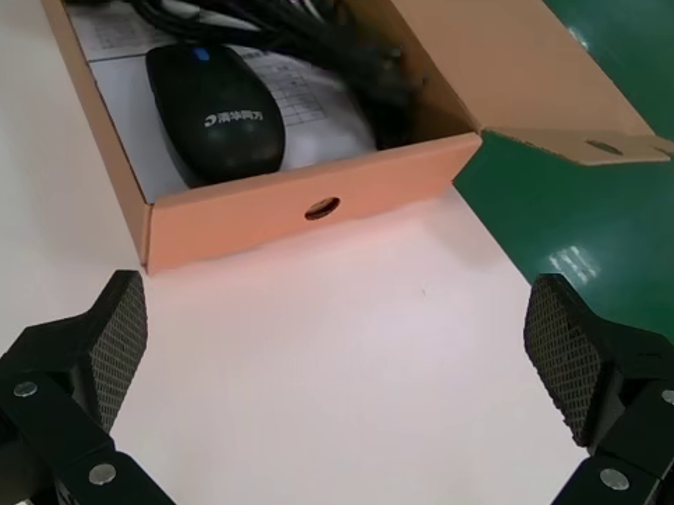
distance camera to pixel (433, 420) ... 30.4 cm
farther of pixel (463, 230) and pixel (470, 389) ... pixel (463, 230)
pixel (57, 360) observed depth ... 10.4 cm
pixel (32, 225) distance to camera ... 28.5 cm
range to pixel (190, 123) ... 29.2 cm
